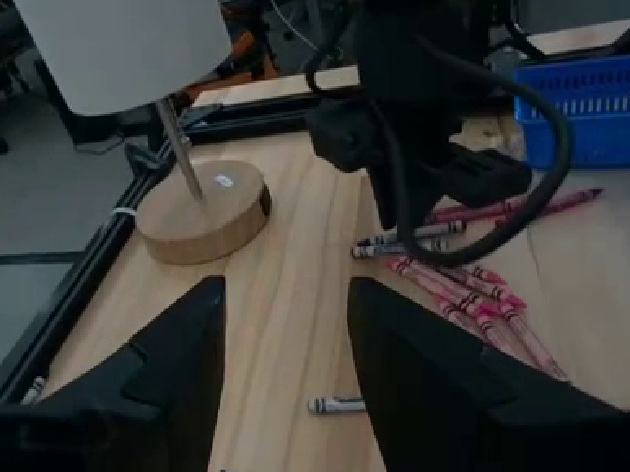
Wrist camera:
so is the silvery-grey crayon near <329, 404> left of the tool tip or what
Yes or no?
No.
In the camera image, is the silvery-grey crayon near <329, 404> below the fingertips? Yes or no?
Yes.
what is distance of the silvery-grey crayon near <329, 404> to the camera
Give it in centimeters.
About 34.2 cm.
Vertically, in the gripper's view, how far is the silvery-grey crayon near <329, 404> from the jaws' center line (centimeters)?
Down: 17.9 cm.
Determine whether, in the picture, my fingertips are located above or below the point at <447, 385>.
Above.
